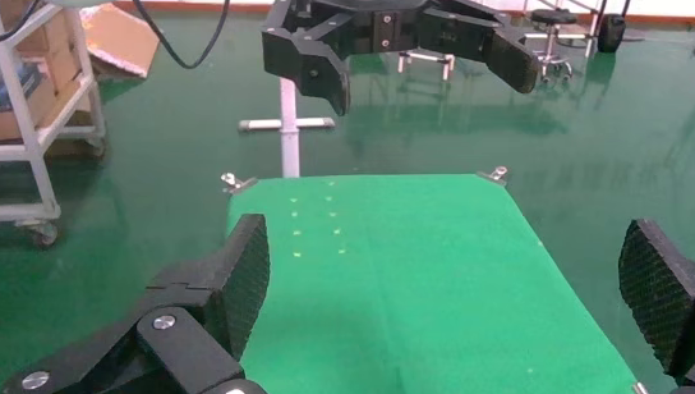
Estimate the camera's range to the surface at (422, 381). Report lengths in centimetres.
Depth: 88.1 centimetres.

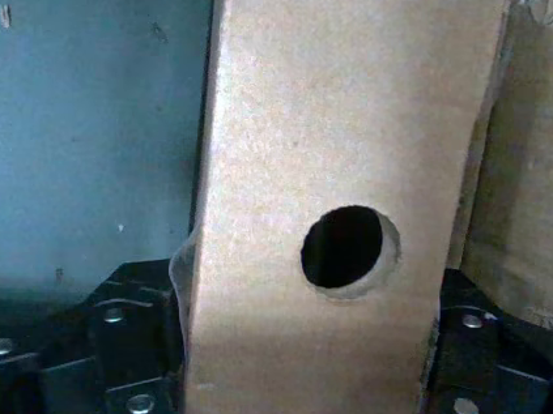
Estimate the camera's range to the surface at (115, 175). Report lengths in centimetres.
Depth: 23.5 centimetres.

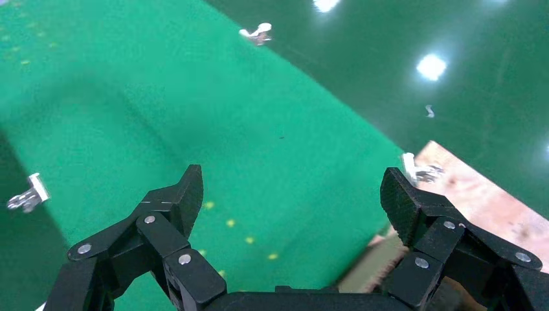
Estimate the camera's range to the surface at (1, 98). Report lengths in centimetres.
Depth: 78.2 centimetres.

